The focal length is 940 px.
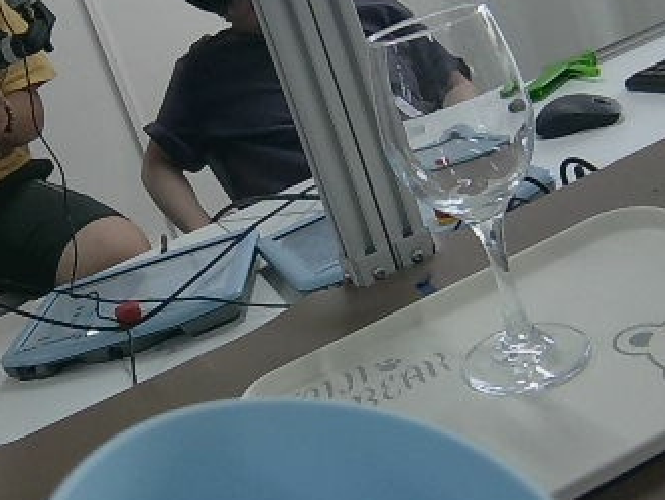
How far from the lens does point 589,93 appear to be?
1.337 metres

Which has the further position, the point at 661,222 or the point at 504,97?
the point at 661,222

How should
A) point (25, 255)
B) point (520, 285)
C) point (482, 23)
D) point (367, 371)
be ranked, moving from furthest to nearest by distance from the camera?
point (25, 255) → point (520, 285) → point (367, 371) → point (482, 23)

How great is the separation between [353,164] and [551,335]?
0.643 feet

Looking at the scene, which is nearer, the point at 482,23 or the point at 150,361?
the point at 482,23

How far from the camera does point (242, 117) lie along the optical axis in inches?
68.74

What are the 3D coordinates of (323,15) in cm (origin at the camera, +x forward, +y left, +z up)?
(63.9, 0.6, 16.1)

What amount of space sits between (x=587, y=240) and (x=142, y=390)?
1.052 feet

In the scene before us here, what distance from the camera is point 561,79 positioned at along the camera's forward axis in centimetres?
142.5

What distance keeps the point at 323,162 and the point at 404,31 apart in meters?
0.205

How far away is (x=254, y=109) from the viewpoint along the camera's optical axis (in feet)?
5.711

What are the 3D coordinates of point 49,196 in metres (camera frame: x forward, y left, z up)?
(1.501, 0.465, 0.087)

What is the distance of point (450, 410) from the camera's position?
0.514m

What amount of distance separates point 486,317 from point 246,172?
3.938 feet

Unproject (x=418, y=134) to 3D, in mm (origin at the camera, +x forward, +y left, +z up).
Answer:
(472, -42, 58)

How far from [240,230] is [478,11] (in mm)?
738

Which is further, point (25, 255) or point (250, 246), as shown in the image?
point (25, 255)

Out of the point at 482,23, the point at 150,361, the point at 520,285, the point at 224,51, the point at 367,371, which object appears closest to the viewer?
the point at 482,23

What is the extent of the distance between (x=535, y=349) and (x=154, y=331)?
0.533 metres

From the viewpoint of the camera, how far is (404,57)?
1.525 feet

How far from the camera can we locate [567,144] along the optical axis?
1.183 meters

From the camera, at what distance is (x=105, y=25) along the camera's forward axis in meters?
2.394

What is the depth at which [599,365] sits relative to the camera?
511 mm
